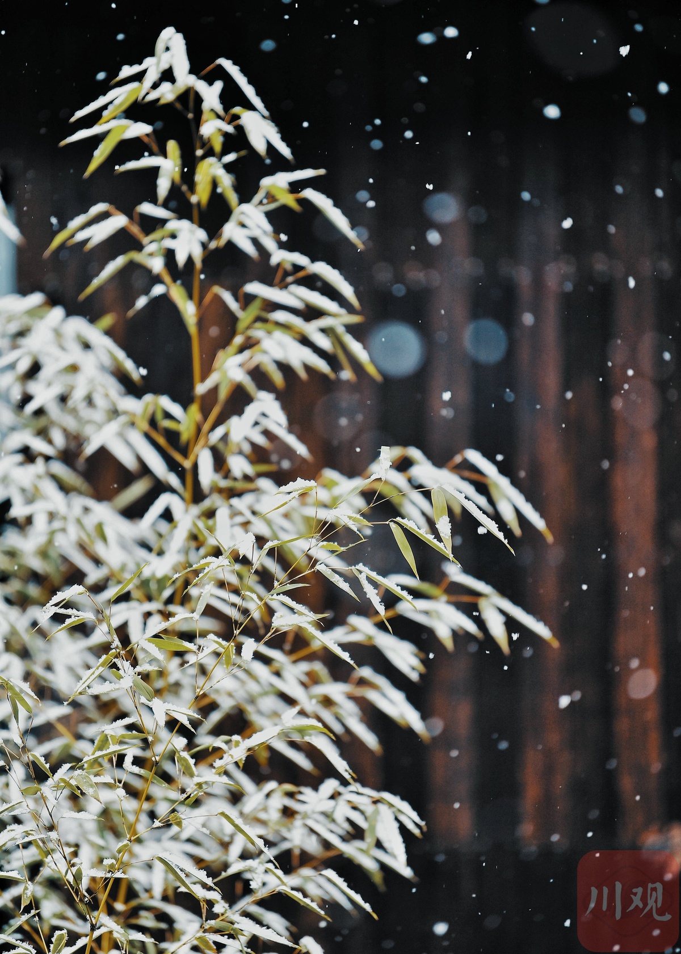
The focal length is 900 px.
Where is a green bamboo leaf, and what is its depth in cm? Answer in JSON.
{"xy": [425, 537], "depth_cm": 64.7}
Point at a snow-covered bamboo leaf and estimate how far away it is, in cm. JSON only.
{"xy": [331, 214], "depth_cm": 82.0}
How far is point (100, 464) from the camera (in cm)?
104.9
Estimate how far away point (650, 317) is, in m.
1.078
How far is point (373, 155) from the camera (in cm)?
104.1
